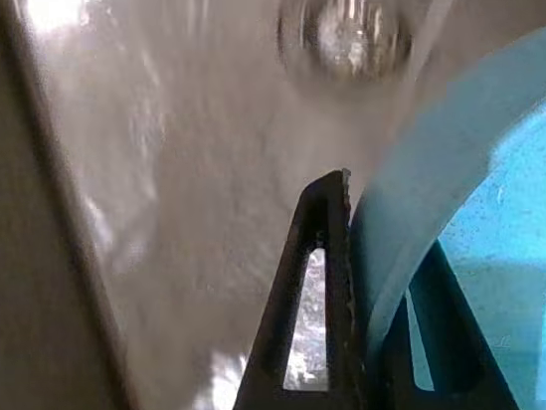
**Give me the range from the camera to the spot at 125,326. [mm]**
420 mm

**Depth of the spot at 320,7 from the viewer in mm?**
470 mm

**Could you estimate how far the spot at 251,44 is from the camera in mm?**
464 mm

